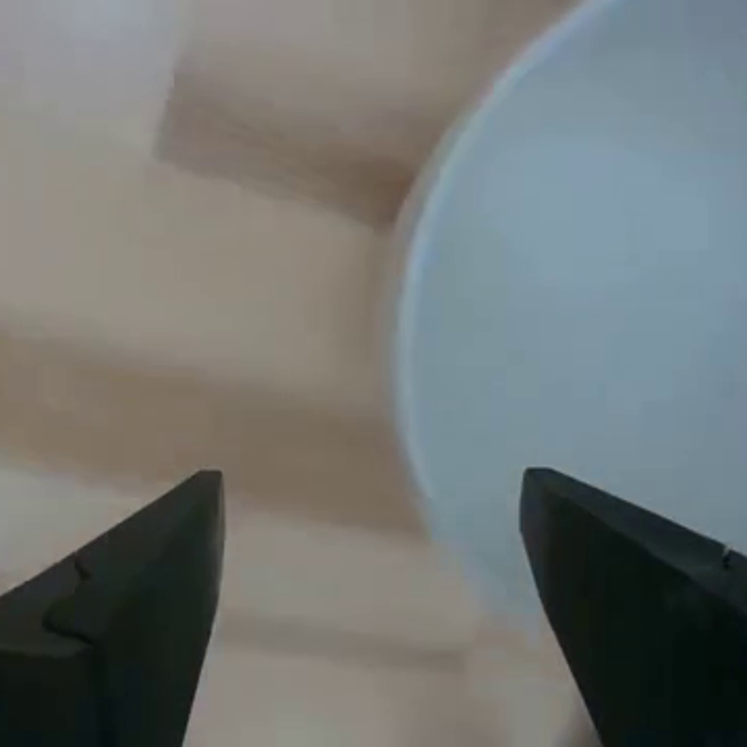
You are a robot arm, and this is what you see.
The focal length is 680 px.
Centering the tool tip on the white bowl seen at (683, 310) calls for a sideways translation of 10 cm right.
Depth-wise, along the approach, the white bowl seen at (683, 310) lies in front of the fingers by 10 cm.
